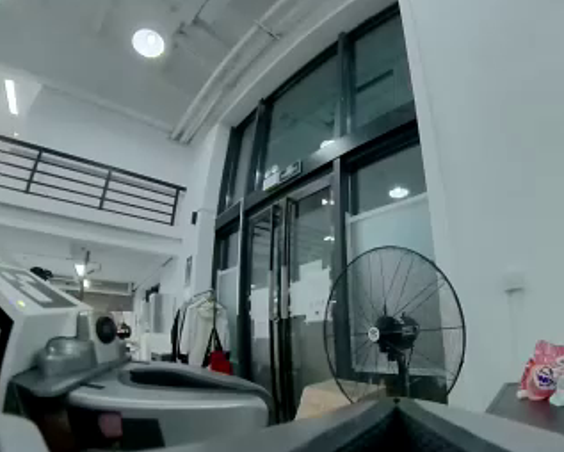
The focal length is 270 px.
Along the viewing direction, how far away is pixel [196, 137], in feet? 17.5ft
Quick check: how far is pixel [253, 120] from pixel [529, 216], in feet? 14.5ft
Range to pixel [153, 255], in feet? 16.0ft
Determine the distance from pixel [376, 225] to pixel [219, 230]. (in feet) 9.0ft
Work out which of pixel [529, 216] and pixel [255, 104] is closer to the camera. pixel [529, 216]
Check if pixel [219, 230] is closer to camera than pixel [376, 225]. no
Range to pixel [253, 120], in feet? 15.2ft
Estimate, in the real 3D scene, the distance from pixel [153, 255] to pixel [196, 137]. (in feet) 7.3ft
